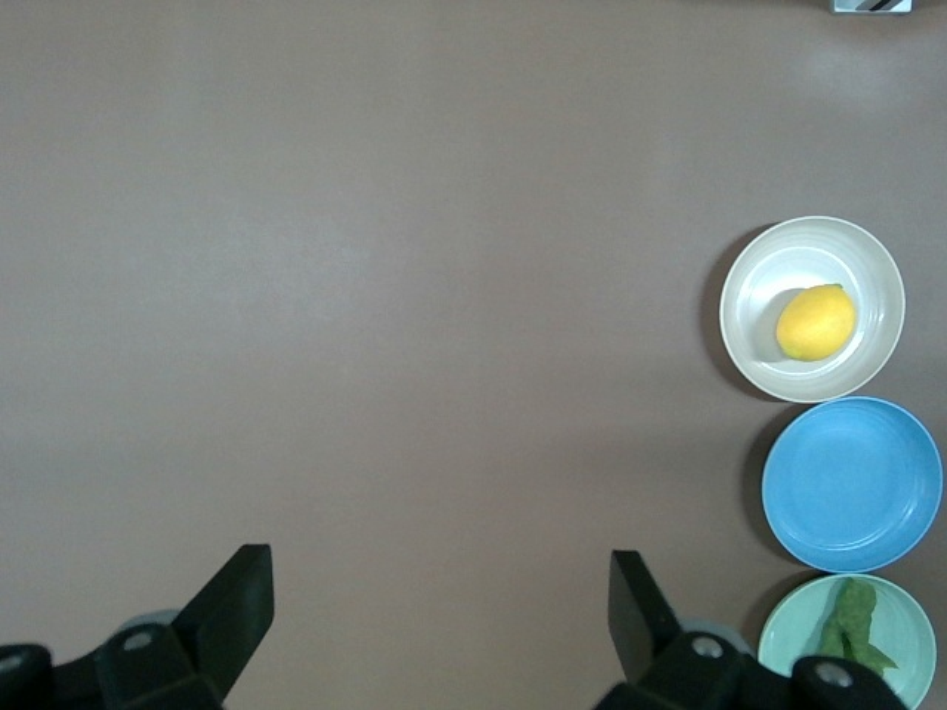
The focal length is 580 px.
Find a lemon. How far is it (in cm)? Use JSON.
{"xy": [817, 321], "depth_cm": 55.4}
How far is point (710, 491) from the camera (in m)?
0.641
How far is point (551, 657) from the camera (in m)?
0.653
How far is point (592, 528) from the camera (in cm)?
64.2
